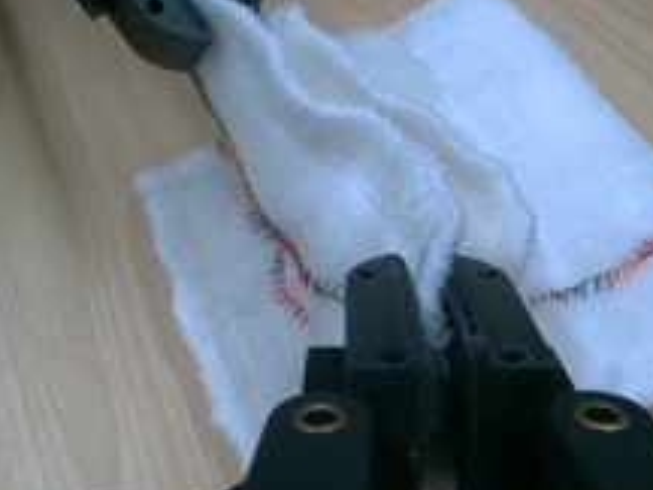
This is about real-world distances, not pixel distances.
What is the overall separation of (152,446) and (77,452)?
0.018 meters

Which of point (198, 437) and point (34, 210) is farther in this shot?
point (34, 210)

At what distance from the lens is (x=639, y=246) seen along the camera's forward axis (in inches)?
5.52

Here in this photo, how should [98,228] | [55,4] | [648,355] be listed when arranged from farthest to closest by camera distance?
[55,4], [98,228], [648,355]

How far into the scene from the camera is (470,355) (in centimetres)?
7.5

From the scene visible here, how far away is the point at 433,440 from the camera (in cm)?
8.9

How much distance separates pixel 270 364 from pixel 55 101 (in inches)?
4.90

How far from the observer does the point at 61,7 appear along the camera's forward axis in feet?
0.829

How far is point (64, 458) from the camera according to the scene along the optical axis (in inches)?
6.23

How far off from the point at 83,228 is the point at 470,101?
116 mm

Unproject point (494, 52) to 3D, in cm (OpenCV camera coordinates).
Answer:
(4.6, -5.3, 18.0)

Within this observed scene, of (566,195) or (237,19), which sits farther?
(566,195)

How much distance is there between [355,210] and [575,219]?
0.069m

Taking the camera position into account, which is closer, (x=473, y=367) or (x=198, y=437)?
(x=473, y=367)

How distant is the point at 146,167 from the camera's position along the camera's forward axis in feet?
0.684

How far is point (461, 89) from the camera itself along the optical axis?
0.566ft

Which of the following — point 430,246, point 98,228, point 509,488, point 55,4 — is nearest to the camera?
point 509,488

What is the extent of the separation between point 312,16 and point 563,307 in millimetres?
163

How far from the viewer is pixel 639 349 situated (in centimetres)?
12.5

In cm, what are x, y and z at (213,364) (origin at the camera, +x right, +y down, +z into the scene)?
(-2.9, 3.1, 16.9)

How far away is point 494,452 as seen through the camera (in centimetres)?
7.3

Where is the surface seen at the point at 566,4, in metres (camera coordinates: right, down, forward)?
(0.095, -0.094, 0.254)

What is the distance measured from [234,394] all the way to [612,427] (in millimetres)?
114
